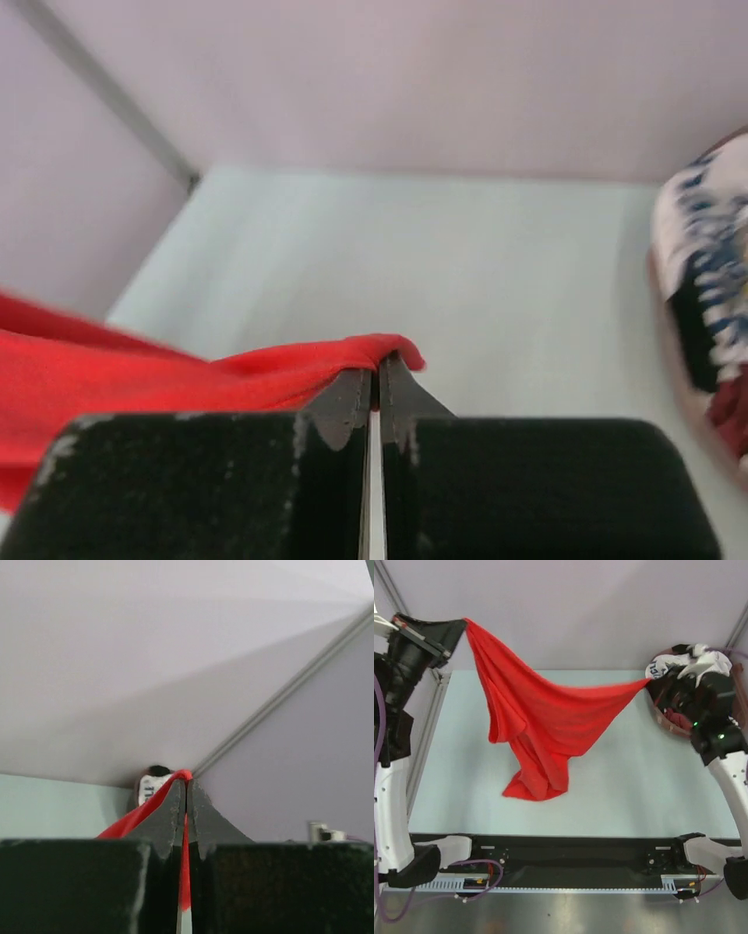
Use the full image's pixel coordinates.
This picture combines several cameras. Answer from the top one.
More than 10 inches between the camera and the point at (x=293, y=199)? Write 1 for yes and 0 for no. 1
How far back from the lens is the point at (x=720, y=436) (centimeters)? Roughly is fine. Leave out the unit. 37
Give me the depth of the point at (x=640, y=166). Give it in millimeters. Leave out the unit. 567
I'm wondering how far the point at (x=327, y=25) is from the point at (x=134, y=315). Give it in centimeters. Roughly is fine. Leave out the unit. 55
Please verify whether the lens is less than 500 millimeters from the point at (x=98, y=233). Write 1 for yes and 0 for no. 0
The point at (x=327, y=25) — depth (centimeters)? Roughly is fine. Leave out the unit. 53
